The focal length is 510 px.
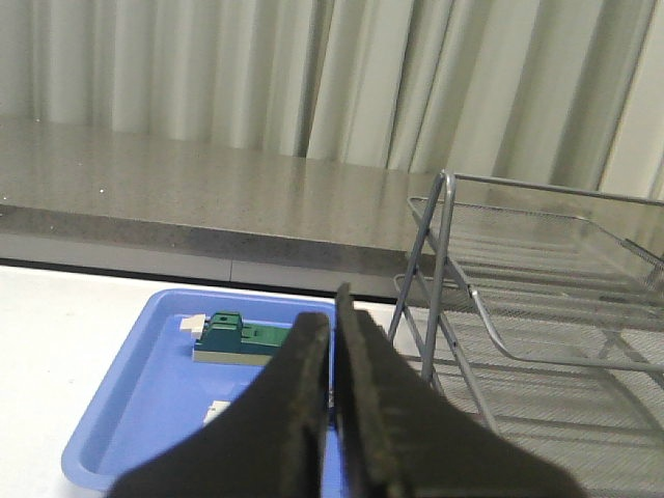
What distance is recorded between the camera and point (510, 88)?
4.203 feet

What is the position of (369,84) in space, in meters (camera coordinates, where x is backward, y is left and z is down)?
(-1.263, -0.091, -0.351)

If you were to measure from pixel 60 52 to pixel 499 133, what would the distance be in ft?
3.591

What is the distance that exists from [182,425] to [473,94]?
1123 mm

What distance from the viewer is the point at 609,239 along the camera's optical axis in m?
0.642

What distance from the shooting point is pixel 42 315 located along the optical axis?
63.5cm

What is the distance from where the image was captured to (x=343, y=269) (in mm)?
773

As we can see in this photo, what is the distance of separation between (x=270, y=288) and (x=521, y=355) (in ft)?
1.493

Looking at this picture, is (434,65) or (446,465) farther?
(434,65)

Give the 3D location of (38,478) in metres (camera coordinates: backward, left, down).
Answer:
(-0.416, 0.240, 0.206)

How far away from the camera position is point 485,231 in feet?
2.252

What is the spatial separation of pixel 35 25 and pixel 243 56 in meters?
0.499

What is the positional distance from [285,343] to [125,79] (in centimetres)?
130.3

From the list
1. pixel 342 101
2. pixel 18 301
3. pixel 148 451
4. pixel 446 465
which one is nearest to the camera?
pixel 446 465

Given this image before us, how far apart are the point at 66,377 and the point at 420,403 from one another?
1.834 feet

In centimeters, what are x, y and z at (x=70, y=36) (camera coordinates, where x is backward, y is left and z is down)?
(-121.7, 62.3, -44.9)

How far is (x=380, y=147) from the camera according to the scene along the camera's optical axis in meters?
1.327

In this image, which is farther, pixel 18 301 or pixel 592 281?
pixel 18 301

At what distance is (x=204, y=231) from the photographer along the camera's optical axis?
2.418ft

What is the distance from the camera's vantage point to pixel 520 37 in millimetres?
1246

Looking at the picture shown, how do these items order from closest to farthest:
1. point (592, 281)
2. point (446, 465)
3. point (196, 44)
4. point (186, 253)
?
point (446, 465) → point (592, 281) → point (186, 253) → point (196, 44)

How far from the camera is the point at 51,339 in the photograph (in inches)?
23.36

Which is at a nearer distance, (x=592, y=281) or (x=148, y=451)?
(x=148, y=451)
